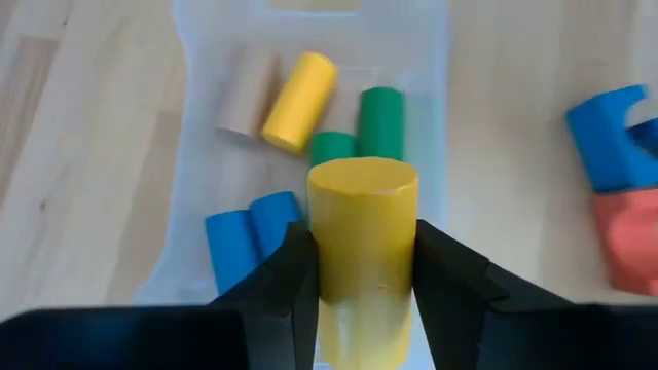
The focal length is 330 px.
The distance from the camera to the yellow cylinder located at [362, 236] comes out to 8.3cm.
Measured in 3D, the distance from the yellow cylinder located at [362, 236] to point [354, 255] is 0.6cm.
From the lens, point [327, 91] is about 22.0cm away.
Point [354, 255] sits 8.5cm from the camera.
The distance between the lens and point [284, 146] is 22.4cm.
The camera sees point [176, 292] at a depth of 22.6cm.
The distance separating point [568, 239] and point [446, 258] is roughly 19.7cm.
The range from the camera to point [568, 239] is 22.2cm.
